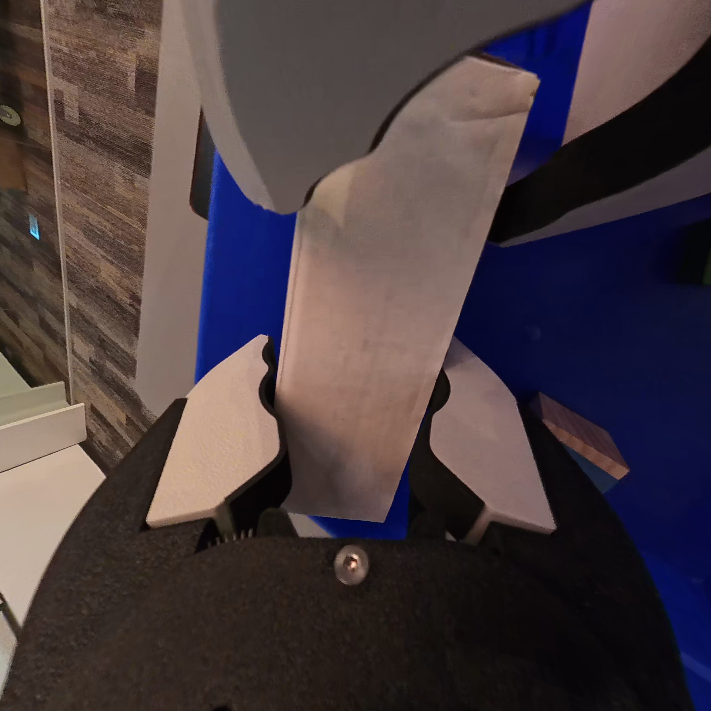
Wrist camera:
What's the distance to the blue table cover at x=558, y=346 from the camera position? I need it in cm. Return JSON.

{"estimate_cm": 16.6}

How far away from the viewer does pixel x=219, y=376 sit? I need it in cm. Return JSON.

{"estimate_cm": 9.8}

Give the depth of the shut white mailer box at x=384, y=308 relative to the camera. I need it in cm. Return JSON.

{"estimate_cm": 8.9}

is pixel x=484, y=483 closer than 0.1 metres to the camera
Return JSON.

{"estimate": true}

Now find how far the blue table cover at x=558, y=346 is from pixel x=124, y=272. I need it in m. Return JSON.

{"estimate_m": 2.147}

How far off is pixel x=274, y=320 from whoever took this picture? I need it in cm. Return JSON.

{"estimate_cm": 16.2}

